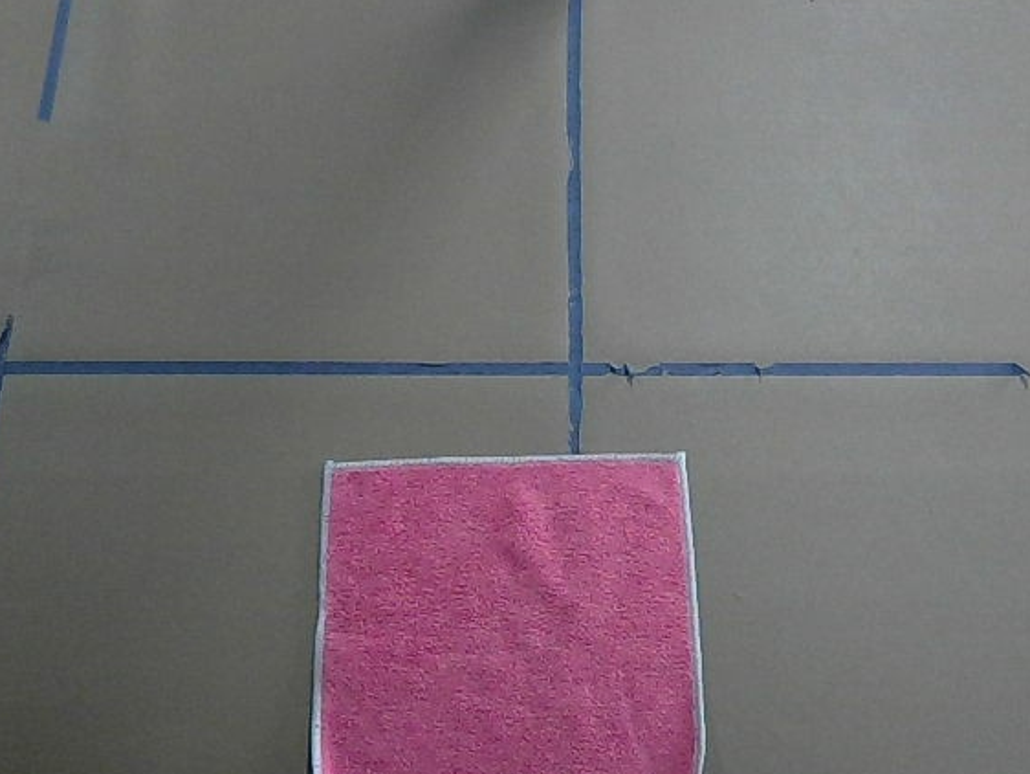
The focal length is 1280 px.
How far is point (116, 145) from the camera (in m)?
0.953
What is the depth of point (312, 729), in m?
0.806
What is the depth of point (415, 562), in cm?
84.4
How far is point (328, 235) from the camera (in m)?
0.936
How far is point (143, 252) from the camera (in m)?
0.929
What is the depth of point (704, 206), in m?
0.945
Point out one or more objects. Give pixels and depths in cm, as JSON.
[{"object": "pink towel with grey back", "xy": [497, 637], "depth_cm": 82.5}]
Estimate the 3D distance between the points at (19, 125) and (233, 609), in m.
0.433
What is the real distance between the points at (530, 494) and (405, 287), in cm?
18.8
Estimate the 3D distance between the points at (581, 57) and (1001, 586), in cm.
50.7
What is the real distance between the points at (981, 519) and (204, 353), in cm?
54.8
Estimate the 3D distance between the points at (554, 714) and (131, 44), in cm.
61.3
